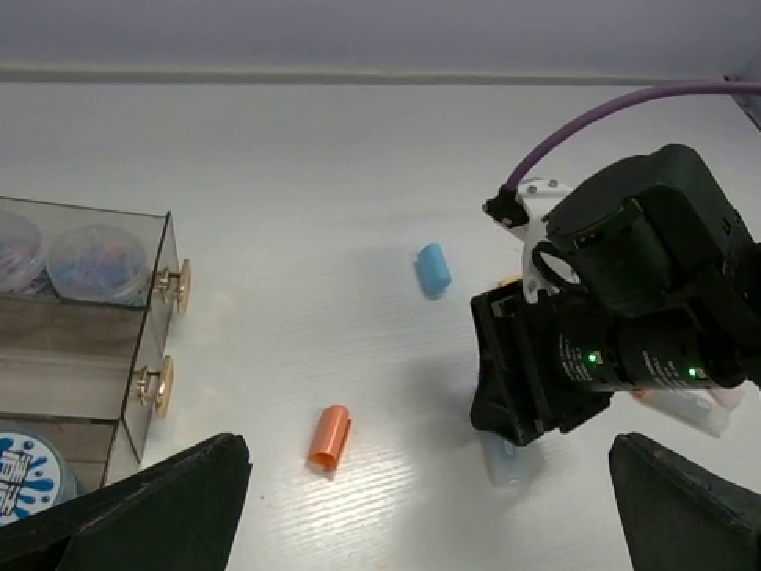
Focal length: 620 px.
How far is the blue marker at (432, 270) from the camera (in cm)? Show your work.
True size ≈ 4.3 cm
Endpoints: (425, 247), (440, 294)
Size in the image = √((440 − 425)² + (294 − 247)²) = 49 px
Depth = focal length × true size / size in the image = 620 × 4.3 / 49 = 54.4 cm
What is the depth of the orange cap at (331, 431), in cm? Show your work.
True size ≈ 4.3 cm
Endpoints: (320, 465), (340, 406)
Size in the image = √((340 − 320)² + (465 − 406)²) = 62 px
Depth = focal length × true size / size in the image = 620 × 4.3 / 62 = 43.0 cm
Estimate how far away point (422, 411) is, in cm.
46.2
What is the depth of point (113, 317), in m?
0.380
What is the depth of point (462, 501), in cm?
43.4
